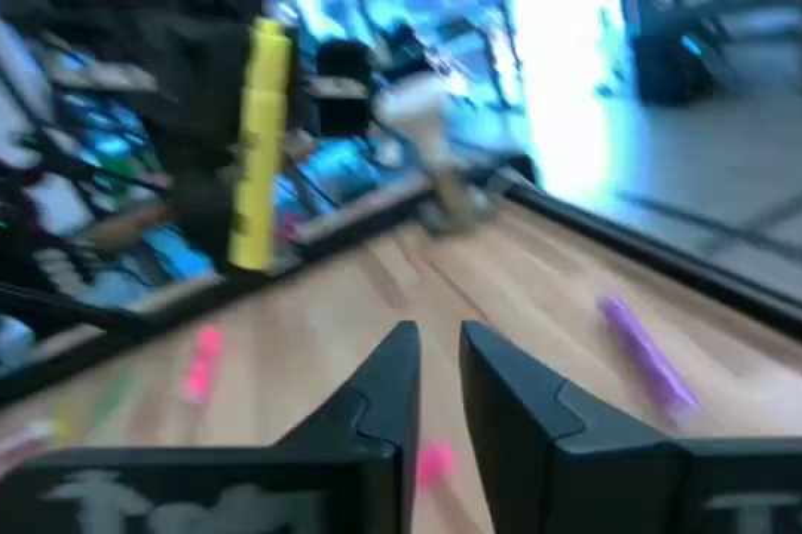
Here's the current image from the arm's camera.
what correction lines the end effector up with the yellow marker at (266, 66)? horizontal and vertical About 7.0 cm to the left and 6.2 cm up.
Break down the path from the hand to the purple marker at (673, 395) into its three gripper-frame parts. About 14.4 cm to the right, 11.1 cm down and 13.3 cm forward.
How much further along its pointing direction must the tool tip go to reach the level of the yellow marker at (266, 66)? Roughly 13.1 cm ahead of the tips.
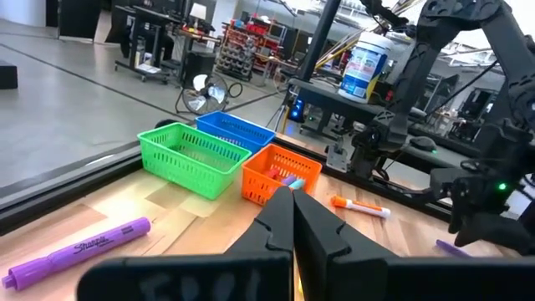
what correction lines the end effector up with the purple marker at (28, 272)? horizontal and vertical About 20.3 cm to the left and 10.8 cm down.
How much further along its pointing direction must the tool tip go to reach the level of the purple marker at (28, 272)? Roughly 7.1 cm ahead of the tips.
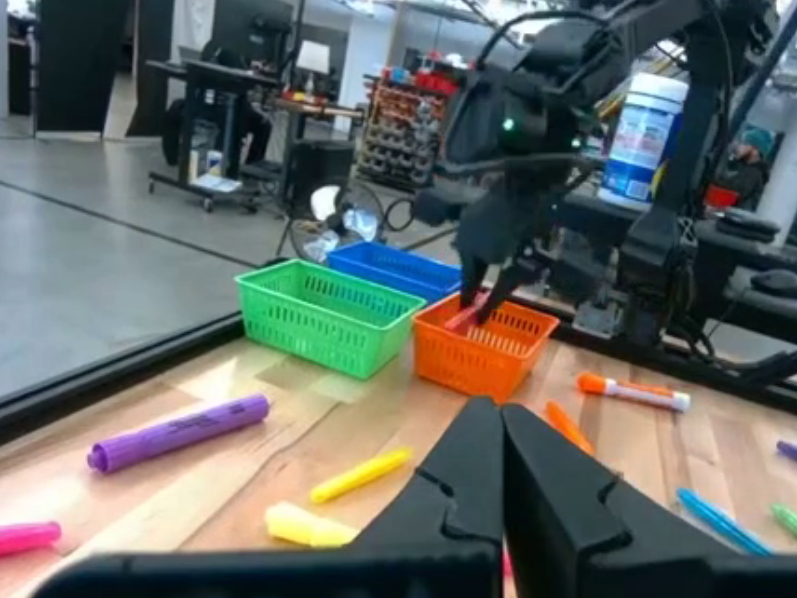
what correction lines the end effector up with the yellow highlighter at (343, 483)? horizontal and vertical About 6.5 cm to the left and 12.7 cm down.
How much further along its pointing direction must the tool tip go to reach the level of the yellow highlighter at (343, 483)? Roughly 16.4 cm ahead of the tips.
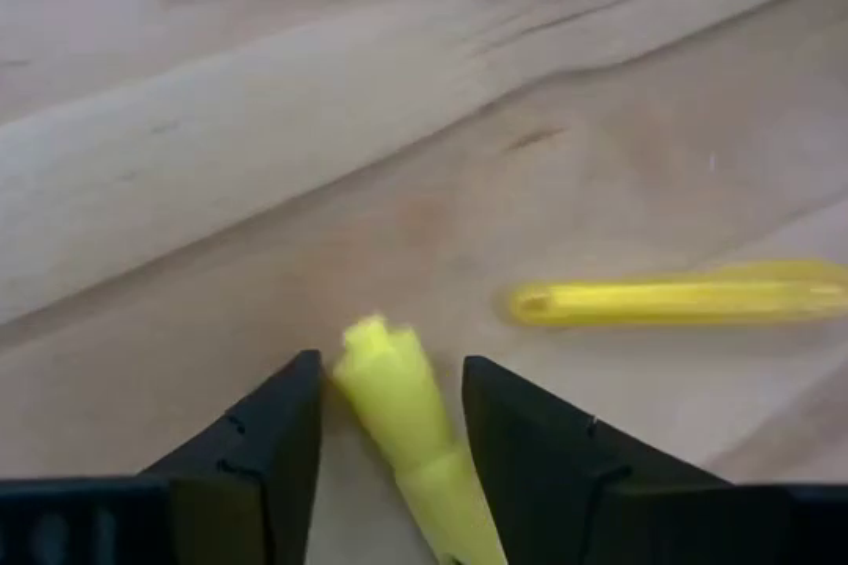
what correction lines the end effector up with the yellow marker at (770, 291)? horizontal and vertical About 8.7 cm to the right and 1.5 cm up.
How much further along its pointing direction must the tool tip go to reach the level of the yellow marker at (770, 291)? Roughly 1.3 cm ahead of the tips.
